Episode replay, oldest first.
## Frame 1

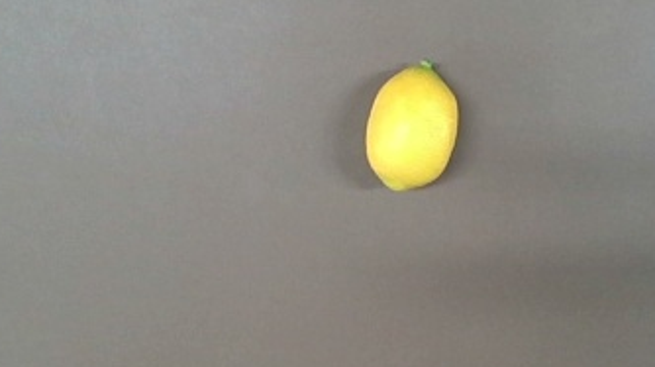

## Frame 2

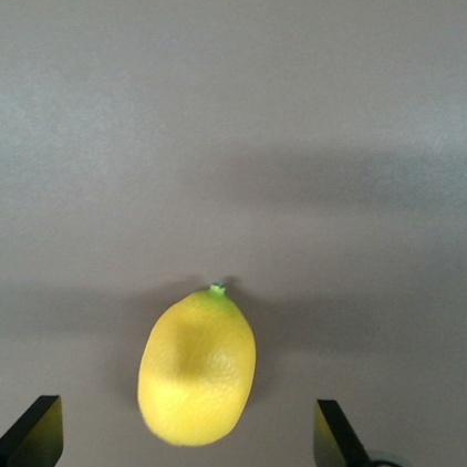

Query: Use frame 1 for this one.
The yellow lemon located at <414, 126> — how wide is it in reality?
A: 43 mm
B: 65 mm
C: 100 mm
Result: B
